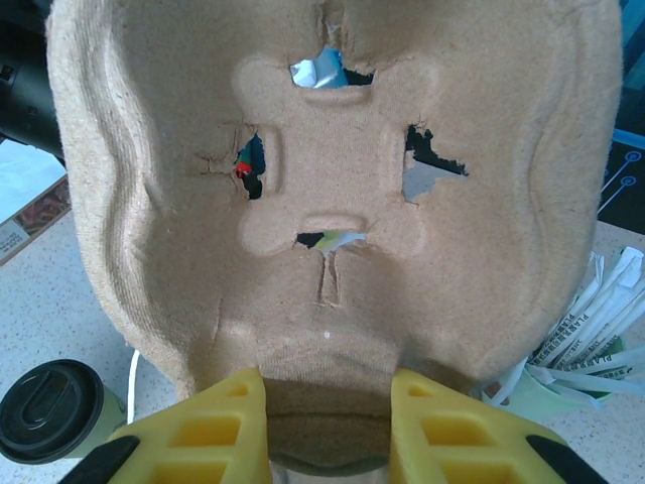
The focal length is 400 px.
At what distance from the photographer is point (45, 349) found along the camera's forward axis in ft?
1.61

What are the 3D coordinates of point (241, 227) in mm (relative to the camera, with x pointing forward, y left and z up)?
(105, 22, 5)

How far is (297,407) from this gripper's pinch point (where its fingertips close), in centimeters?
0.9

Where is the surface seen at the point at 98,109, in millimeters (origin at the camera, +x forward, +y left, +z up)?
(75, 43, 26)

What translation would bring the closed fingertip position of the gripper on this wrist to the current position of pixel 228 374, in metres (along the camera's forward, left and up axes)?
(0.001, 0.024, 0.004)

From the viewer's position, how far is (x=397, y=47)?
3.56 inches

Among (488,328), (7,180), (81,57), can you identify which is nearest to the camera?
(81,57)

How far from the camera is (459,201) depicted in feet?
0.33

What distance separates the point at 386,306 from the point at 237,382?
39 millimetres

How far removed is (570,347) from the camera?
36.7 centimetres

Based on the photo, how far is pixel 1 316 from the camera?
51.4 cm

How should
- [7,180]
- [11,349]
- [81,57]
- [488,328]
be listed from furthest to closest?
1. [7,180]
2. [11,349]
3. [488,328]
4. [81,57]

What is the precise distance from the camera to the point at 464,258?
9.8 cm

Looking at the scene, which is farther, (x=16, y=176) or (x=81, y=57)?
(x=16, y=176)

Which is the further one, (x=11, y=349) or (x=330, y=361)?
(x=11, y=349)

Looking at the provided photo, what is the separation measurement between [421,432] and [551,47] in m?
0.07

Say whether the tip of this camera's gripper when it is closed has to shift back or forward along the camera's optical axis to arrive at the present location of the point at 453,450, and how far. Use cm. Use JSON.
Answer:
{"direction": "back", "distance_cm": 3.4}

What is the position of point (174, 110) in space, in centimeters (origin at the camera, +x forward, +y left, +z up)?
(8.5, 3.2, 2.9)

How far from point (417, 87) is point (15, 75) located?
177 mm

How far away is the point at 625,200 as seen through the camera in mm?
576

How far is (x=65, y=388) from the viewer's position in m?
0.35

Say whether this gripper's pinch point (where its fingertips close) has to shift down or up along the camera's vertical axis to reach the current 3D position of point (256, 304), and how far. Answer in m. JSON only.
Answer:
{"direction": "up", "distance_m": 0.020}

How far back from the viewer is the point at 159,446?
6.1 centimetres

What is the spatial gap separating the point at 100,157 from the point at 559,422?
1.799 feet

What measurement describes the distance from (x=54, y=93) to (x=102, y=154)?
1.4 cm

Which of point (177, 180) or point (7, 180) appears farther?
point (7, 180)

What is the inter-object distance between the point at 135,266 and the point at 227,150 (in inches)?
1.44
